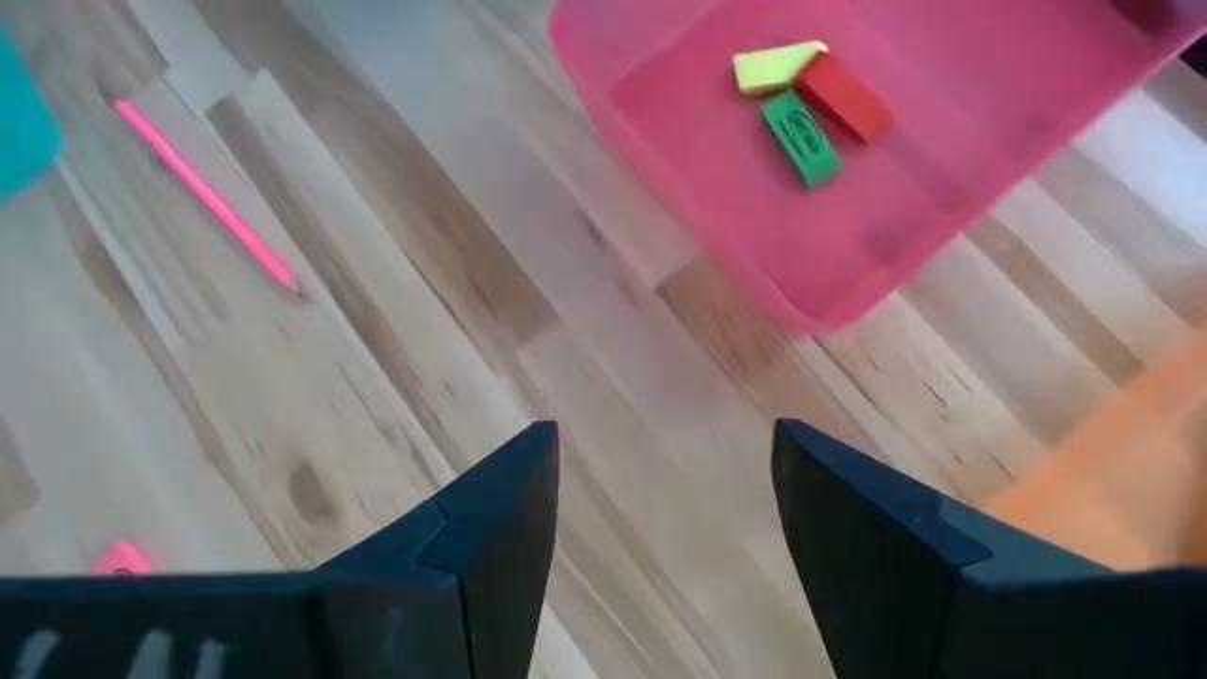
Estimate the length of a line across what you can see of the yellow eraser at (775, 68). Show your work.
Physical size ≈ 3.9 cm
Edge pixels: (734, 76), (810, 63)
Apparent size = √((810 - 734)² + (76 - 63)²) = 77 px
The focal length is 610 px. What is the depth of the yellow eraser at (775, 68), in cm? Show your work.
Depth = focal length × physical size / apparent size = 610 × 3.9 / 77 = 30.9 cm
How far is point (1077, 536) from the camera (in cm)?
26.6
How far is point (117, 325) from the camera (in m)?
0.33
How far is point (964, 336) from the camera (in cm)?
28.7
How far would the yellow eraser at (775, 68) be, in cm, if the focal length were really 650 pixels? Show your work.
Depth = focal length × physical size / apparent size = 650 × 3.9 / 77 = 32.9 cm
